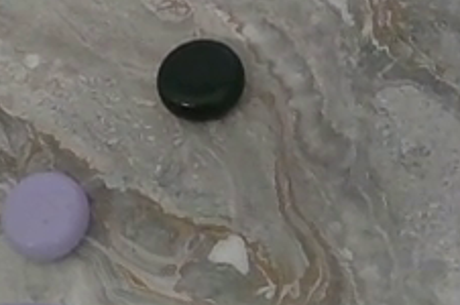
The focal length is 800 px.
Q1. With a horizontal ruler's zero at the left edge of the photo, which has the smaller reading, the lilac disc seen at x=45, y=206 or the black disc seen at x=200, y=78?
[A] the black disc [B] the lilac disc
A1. B

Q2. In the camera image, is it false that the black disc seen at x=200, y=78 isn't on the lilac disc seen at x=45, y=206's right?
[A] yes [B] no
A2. A

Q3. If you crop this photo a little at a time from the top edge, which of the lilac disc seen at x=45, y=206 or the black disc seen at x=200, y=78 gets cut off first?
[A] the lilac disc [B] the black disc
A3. B

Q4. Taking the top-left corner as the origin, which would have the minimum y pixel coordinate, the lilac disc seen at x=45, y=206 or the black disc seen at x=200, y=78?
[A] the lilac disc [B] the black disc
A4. B

